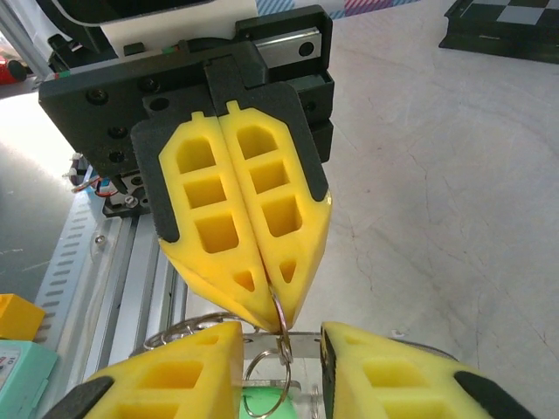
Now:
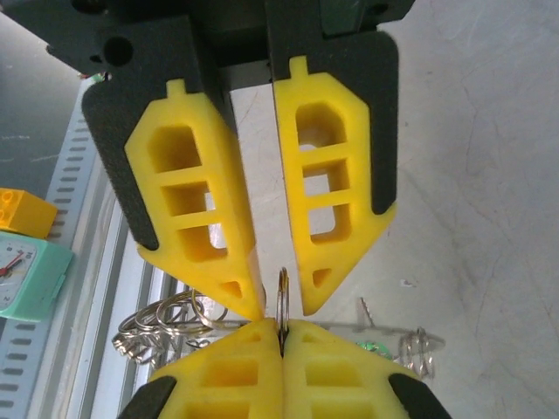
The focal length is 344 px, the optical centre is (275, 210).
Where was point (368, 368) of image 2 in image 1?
on the gripper
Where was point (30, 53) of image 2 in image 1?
[30, 179]
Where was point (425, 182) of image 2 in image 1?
[395, 236]
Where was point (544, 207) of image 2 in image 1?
[507, 241]
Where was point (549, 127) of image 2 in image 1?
[491, 176]
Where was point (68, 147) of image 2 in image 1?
[59, 253]
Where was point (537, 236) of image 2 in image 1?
[509, 268]
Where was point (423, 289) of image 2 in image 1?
[415, 336]
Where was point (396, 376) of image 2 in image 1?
on the gripper
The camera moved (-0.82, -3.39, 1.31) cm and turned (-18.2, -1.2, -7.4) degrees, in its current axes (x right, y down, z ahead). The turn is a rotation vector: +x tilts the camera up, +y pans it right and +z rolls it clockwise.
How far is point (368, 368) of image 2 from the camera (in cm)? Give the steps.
Same point in image 1: it moves with the camera, so can't triangulate
Depth by eye ~ 6.6 cm
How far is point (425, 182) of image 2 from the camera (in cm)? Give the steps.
Same point in image 1: (395, 236)
Lens distortion: small
Without the rotation = (395, 236) rotated by (18.2, 1.2, 7.4) degrees = (408, 142)
Shift in y = 142 - 182 = -40 px
Pixels from centre = 142 - 210 = -68 px
Depth = (focal length * move down - pixels from centre * move ahead) / shift = (344 * (-3.39) - (-68) * 1.31) / (-40) = (-1166.16 - (-89.08)) / (-40) = -1077.08 / (-40) = 26.9 cm
